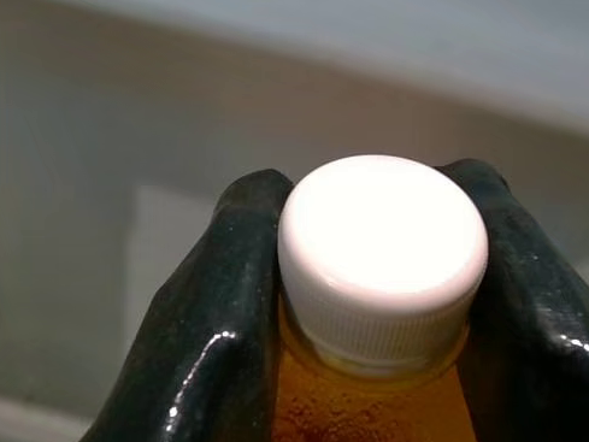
the white cap breadth	3 cm.
camera range to the white cap	6 cm.
